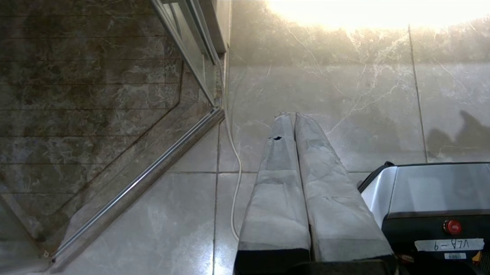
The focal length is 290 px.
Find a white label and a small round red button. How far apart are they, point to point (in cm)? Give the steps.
White label: pixel (441, 245), depth ≈ 54.4 cm
Small round red button: pixel (451, 226), depth ≈ 54.0 cm
Difference across the image ≈ 4.0 cm
Depth difference = 54.4 - 54.0 = 0.4 cm
Distance = √(difference across the image² + depth difference²) = √(4.0² + 0.4²) = 4.0 cm
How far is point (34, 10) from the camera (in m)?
0.926
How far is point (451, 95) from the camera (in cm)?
86.0
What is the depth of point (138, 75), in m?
0.858
